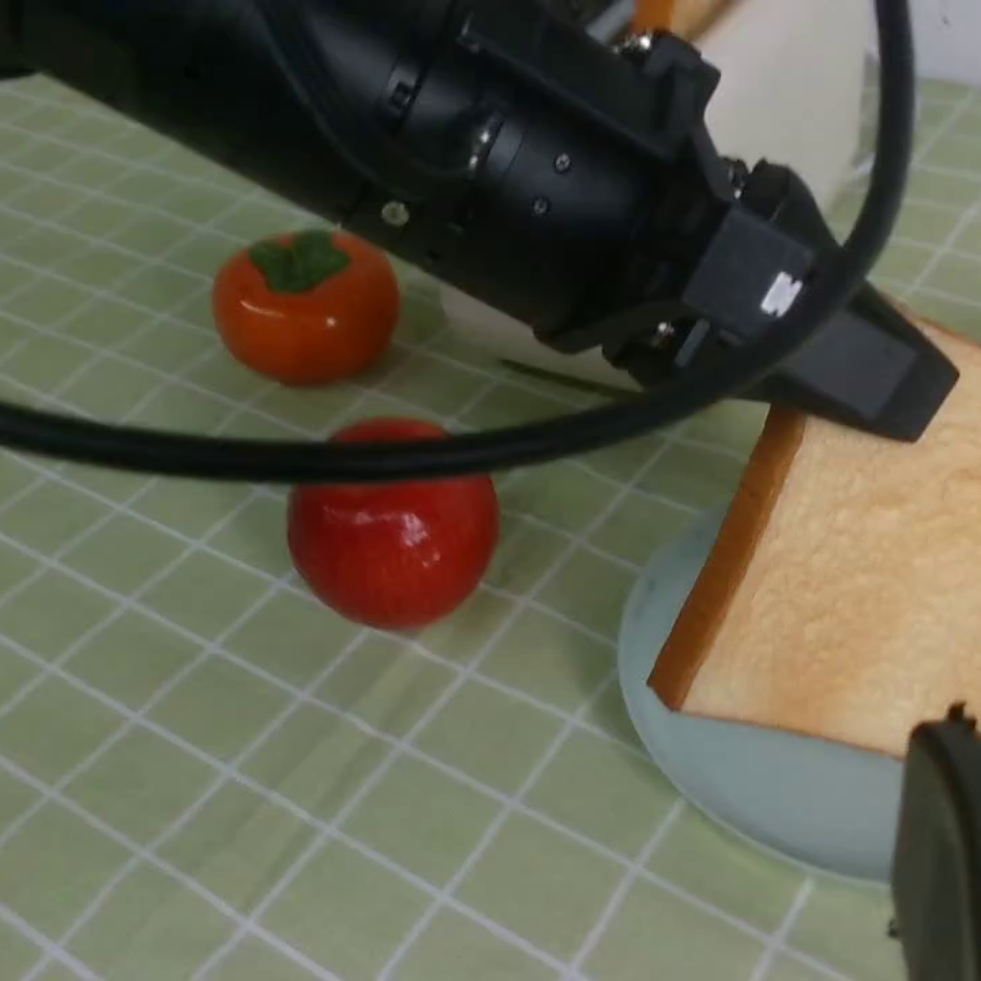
Would the orange persimmon make it through a 1.6 inches-wide passage? (yes/no) No
Please report the distance between the lens and the plate. I need it in inches. Answer in a sentence. The camera sees the plate at a depth of 16.0 inches.
What's the depth of the orange persimmon in this frame? I need it in inches. Answer in a sentence. The distance between the lens and the orange persimmon is 22.5 inches.
